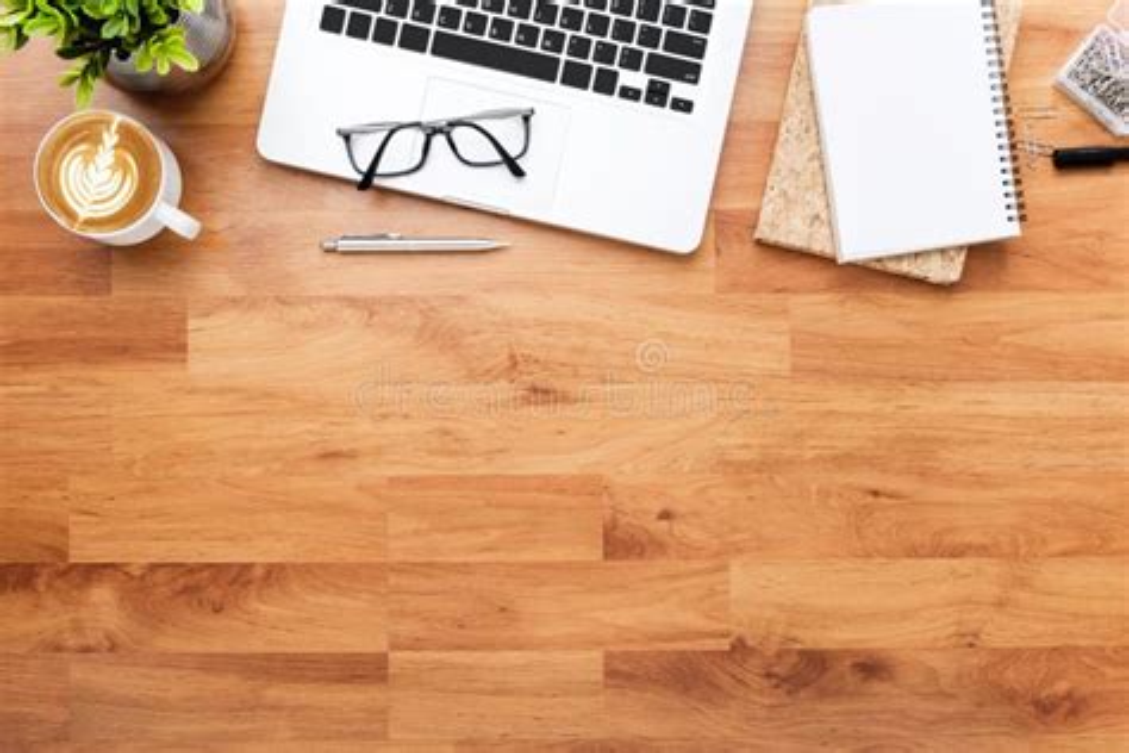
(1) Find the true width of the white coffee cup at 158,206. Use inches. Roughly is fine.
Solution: 3 in wide.
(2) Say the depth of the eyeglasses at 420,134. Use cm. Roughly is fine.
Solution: Approximately 140 cm.
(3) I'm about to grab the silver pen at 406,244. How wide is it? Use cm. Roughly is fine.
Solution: 1 cm or so.
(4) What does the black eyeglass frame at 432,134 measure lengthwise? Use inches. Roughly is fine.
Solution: 5 in or so.
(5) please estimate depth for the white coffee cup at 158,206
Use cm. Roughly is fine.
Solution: I'd say 136 cm.
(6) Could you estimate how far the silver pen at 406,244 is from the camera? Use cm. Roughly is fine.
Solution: Roughly 141 cm.
